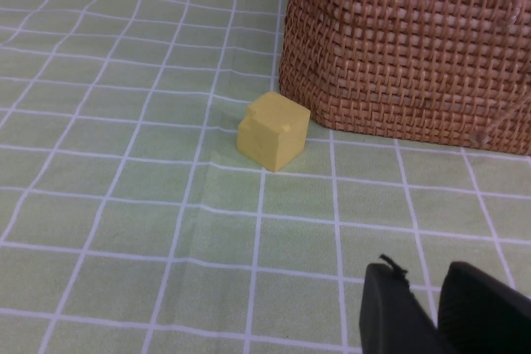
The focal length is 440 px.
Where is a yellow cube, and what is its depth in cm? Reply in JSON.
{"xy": [274, 130], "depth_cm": 27.9}
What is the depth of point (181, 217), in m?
0.27
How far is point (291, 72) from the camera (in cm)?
34.6
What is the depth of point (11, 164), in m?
0.29
